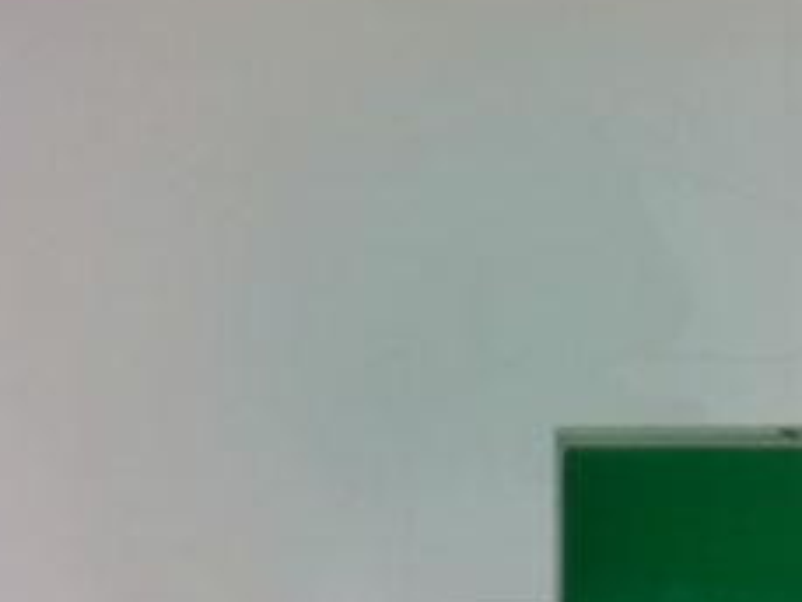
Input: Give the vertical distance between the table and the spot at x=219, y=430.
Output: It's 0 millimetres up.
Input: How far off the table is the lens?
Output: The camera is at 364 millimetres.
